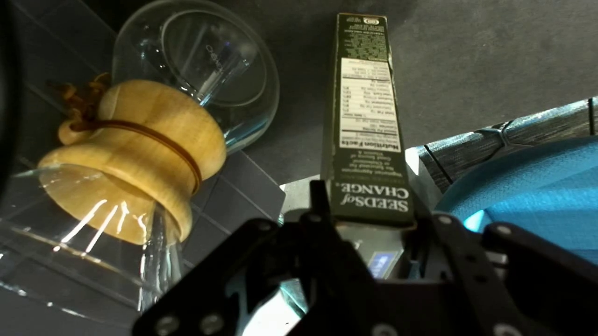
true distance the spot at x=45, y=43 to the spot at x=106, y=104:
102 millimeters
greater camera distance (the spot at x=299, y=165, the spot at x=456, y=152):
the spot at x=456, y=152
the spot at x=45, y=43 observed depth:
265 millimeters
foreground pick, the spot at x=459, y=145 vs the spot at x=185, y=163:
the spot at x=185, y=163
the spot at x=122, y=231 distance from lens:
224 millimeters
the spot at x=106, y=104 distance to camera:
220 millimeters
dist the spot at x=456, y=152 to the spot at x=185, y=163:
1483 millimeters
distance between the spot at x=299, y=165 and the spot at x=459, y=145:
1263 millimeters
